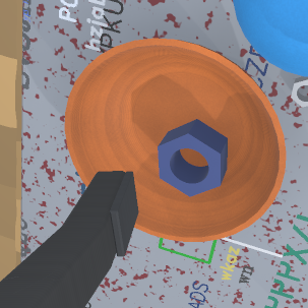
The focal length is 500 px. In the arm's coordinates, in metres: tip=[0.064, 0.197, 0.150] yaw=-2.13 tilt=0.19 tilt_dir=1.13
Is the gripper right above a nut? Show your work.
Nut: pixel (303, 99)
Going straight down, the gripper lands at: (283, 75)
Gap right in the picture ~ 0.010 m
Gap up in the picture ~ -0.010 m
Picture right, in the arm's axes = (cos(yaw), sin(yaw)) = (cos(-2.13), sin(-2.13)) = (-0.531, -0.848)
Picture up, in the arm's axes = (-sin(yaw), cos(yaw)) = (0.848, -0.531)
Move = gap right * picture right + gap up * picture up = 0.010 * (-0.531, -0.848) + (-0.010) * (0.848, -0.531) = (-0.014, -0.003) m
Target = tip + move = (0.064, 0.197) + (-0.014, -0.003) = (0.050, 0.194) m
Length of the move = sqrt((-0.014)**2 + (-0.003)**2) = 0.014 m
Lined up (within 0.02 m)? 0.014 < 0.02, so yes
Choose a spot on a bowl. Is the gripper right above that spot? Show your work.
Bowl: pixel (165, 101)
Going straight down, the gripper lands at: (283, 75)
Gap right in the picture ~ -0.060 m
Gap up in the picture ~ -0.015 m
Picture right, in the arm's axes = (cos(yaw), sin(yaw)) = (cos(-2.13), sin(-2.13)) = (-0.531, -0.848)
Picture up, in the arm's axes = (-sin(yaw), cos(yaw)) = (0.848, -0.531)
Move = gap right * picture right + gap up * picture up = -0.060 * (-0.531, -0.848) + (-0.015) * (0.848, -0.531) = (0.019, 0.059) m
Target = tip + move = (0.064, 0.197) + (0.019, 0.059) = (0.083, 0.256) m
Length of the move = sqrt(0.019**2 + 0.059**2) = 0.062 m
Lined up (within 0.02 m)? 0.062 >= 0.02, so no
